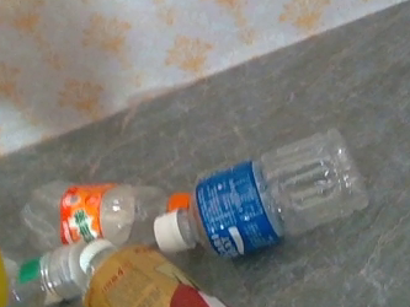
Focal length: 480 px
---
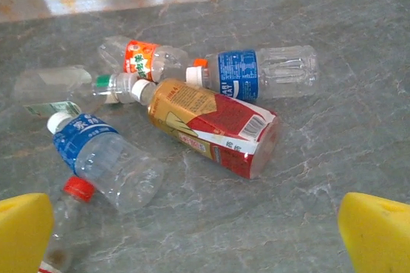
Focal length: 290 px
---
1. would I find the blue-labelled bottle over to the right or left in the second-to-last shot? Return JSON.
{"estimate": "right"}
